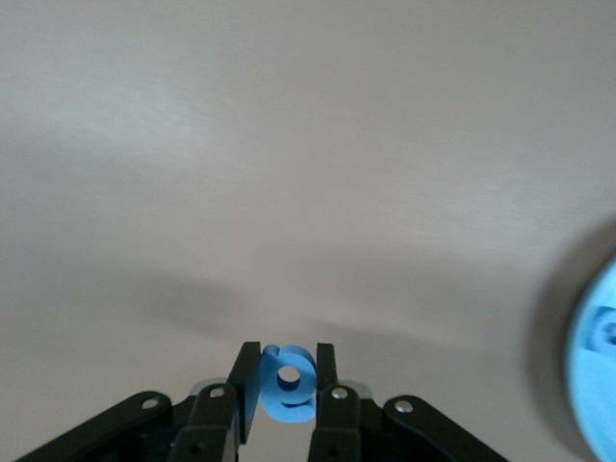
the spot at pixel column 220, row 274 observed depth	24.6cm
camera range to the blue letter seen at column 287, row 382	15.7cm
z offset the spot at pixel column 321, row 165 from the spot at pixel column 285, row 412	8.6cm
distance from the spot at pixel column 390, row 75 to the blue letter seen at column 287, row 382	19.0cm
depth at the spot at pixel column 295, row 30	23.0cm
distance from camera to the spot at pixel column 65, row 347	24.8cm
distance camera to the spot at pixel column 390, row 75	23.4cm
